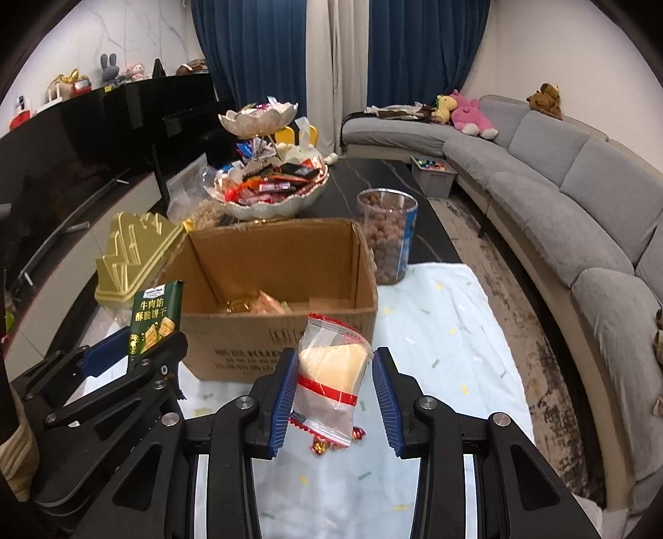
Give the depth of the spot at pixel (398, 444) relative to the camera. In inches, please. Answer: Roughly 2.5 in from the viewpoint.
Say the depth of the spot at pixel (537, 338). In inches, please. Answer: It's roughly 30.5 in from the lens.
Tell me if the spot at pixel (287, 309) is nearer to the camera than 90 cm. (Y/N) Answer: Y
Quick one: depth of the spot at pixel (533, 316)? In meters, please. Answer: 0.855 m, roughly.
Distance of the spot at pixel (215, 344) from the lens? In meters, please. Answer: Maybe 0.235 m.
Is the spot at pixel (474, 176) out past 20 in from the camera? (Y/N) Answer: Y
